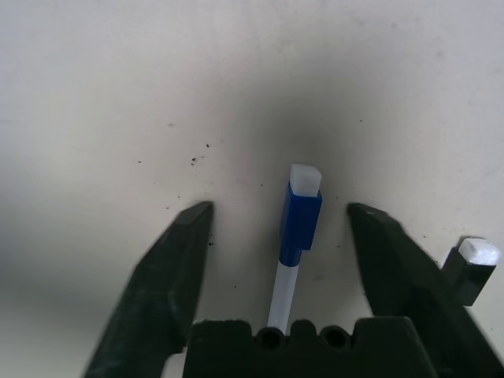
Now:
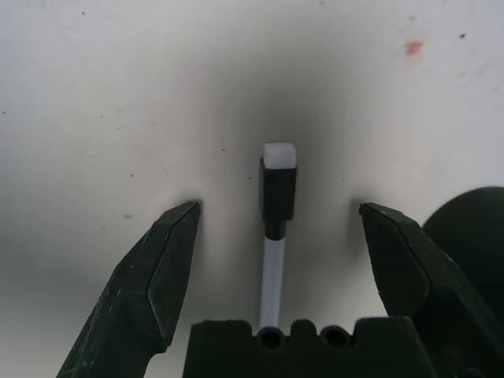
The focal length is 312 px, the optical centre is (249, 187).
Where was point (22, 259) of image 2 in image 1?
[218, 298]
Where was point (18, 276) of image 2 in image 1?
[207, 311]
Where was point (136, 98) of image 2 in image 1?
[377, 189]
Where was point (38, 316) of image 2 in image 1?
hidden
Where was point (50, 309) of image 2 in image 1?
hidden
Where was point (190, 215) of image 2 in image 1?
on the gripper
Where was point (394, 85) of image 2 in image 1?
out of view
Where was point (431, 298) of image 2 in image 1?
on the gripper
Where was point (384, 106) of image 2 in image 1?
out of view
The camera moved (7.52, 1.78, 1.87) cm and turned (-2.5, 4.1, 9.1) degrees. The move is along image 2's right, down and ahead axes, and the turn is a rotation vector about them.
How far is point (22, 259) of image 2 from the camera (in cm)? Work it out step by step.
In image 1: (218, 298)
Lens distortion: small
Corrected for the turn = (218, 298) rotated by (2.5, -4.1, -9.1) degrees = (213, 289)
Disparity in x = 213 − 22 = 191 px
Pixels from centre = 213 − 249 = -36 px
Depth = (focal length × move right − pixels from centre × move ahead) ÷ disparity = (312 × 7.52 − (-36) × 1.87) ÷ 191 = (2346.24 − (-67.32)) ÷ 191 = 2413.56 ÷ 191 = 12.6 cm
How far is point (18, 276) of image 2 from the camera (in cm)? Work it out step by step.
In image 1: (207, 311)
Lens distortion: small
Corrected for the turn = (207, 311) rotated by (2.5, -4.1, -9.1) degrees = (204, 303)
Disparity in x = 204 − 18 = 186 px
Pixels from centre = 204 − 249 = -45 px
Depth = (focal length × move right − pixels from centre × move ahead) ÷ disparity = (312 × 7.52 − (-45) × 1.87) ÷ 186 = (2346.24 − (-84.15)) ÷ 186 = 2430.39 ÷ 186 = 13.1 cm
